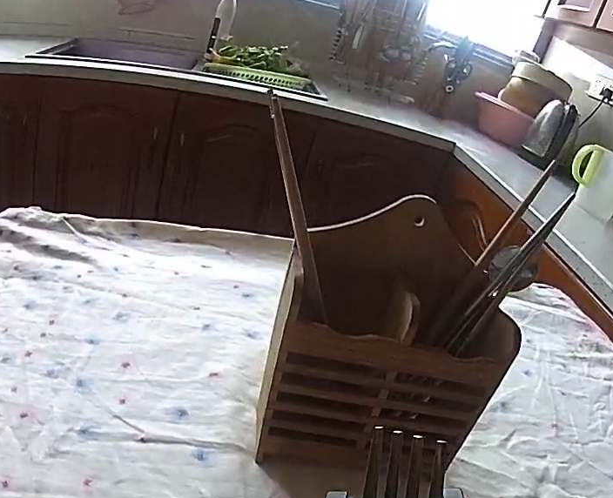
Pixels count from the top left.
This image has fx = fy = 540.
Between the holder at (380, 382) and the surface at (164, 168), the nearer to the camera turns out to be the holder at (380, 382).
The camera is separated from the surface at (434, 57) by 1658 millimetres.
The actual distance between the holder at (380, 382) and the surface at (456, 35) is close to 1671 millimetres.
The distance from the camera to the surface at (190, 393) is 391 millimetres.
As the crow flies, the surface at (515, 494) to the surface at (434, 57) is 1551 millimetres.
